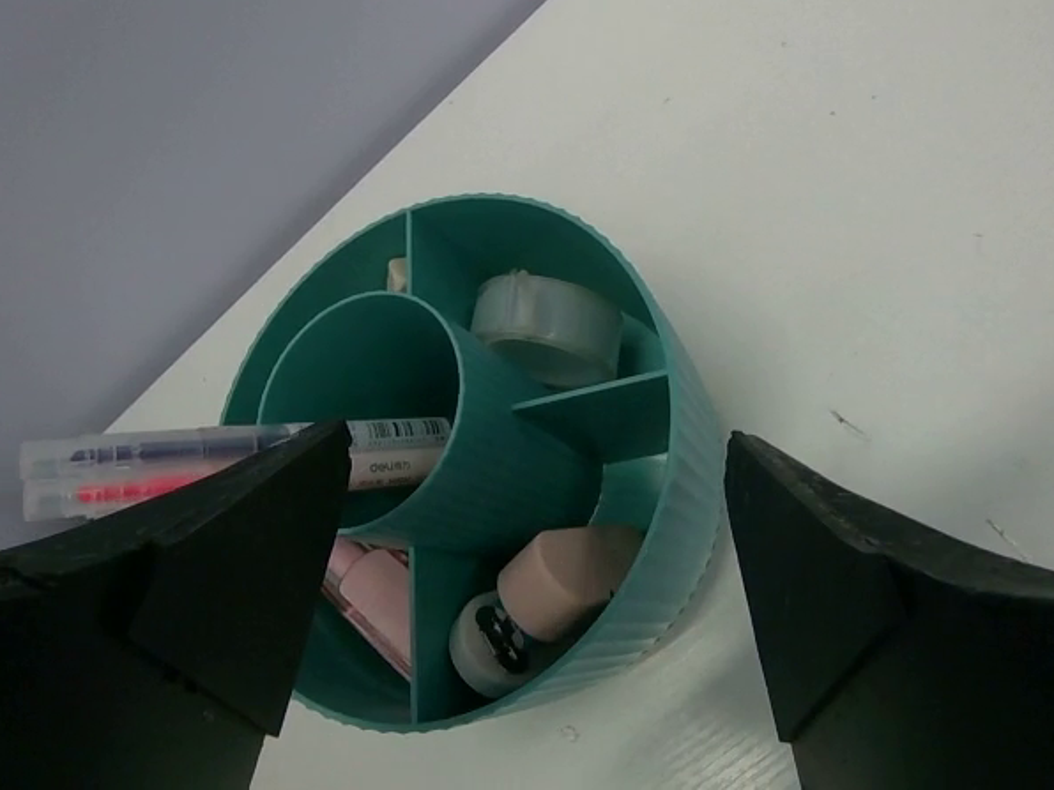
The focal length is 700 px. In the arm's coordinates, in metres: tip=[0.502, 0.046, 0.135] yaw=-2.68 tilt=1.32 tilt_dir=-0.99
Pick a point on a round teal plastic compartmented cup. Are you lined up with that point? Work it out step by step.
Round teal plastic compartmented cup: pixel (625, 449)
Spot straight below the gripper: (677, 540)
Error right in the picture ~ -0.005 m
Error up in the picture ~ 0.022 m
Picture right, in the arm's axes = (cos(yaw), sin(yaw)) = (cos(-2.68), sin(-2.68)) = (-0.895, -0.445)
Picture up, in the arm's axes = (-sin(yaw), cos(yaw)) = (0.445, -0.895)
Move = error right * picture right + error up * picture up = -0.005 * (-0.895, -0.445) + 0.022 * (0.445, -0.895) = (0.014, -0.017) m
Goal = tip + move = (0.502, 0.046) + (0.014, -0.017) = (0.516, 0.029) m
Distance to move = sqrt(0.014**2 + (-0.017)**2) = 0.022 m
Lined up (within 0.02 m)? 0.022 >= 0.02, so no
